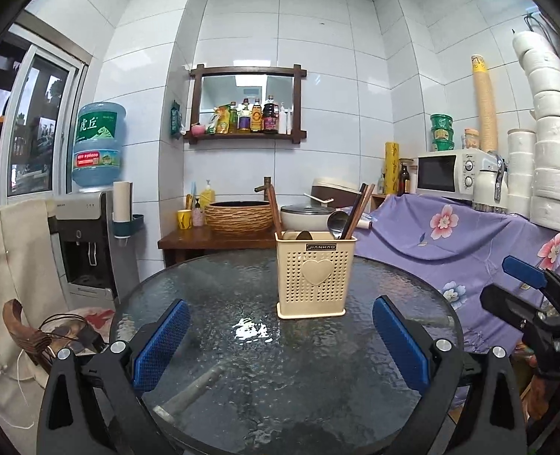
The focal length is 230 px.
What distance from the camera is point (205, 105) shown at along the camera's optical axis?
1.31m

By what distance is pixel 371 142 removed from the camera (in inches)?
57.97

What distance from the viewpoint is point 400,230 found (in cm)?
102.7

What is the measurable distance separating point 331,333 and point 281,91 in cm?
148.6

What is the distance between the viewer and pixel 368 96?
1401mm

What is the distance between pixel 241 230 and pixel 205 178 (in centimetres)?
55.8

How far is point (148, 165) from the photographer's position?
953mm

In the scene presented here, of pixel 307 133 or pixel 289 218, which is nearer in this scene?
pixel 289 218

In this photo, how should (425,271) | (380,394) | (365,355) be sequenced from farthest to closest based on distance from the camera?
(425,271), (365,355), (380,394)

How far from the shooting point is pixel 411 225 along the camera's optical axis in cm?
101.5

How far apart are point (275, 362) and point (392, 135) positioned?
172.1cm

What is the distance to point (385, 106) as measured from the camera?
1428 millimetres

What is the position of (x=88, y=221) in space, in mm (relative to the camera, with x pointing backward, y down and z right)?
(-689, -33, -790)

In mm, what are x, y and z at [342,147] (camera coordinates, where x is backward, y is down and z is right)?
(-1457, -551, 426)

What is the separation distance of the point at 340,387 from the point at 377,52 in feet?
6.94

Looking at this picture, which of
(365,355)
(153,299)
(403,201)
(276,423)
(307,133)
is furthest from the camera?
(307,133)

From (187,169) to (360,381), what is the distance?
1450 millimetres

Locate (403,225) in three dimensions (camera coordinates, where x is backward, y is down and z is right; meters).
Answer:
(-1.059, -0.016, 0.640)

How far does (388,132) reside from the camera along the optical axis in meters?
1.47

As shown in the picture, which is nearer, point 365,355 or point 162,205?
point 365,355

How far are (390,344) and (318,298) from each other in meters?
0.33

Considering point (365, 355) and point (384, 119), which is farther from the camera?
point (384, 119)

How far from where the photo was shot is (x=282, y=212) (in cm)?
112.0
